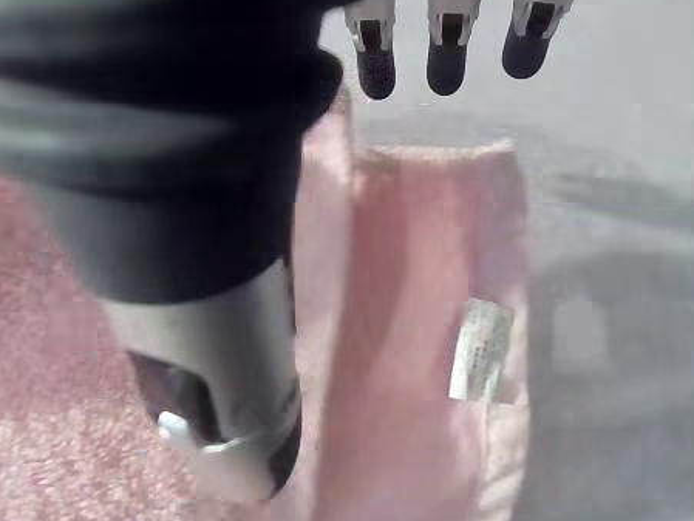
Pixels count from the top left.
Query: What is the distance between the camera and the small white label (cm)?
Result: 17.8
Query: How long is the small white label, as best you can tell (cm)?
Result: 3.8
